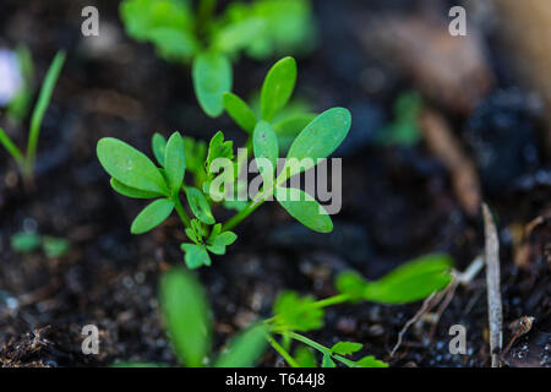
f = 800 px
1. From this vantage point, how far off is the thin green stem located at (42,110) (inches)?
About 6.1 in.
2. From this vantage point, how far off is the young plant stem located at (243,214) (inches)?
About 5.3 in.
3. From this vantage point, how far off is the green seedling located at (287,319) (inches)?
About 5.1 in.
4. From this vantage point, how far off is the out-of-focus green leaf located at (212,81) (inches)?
About 6.0 in.
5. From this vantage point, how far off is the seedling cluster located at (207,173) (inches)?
About 5.2 in.
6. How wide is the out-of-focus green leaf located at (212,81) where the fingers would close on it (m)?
About 0.007 m.
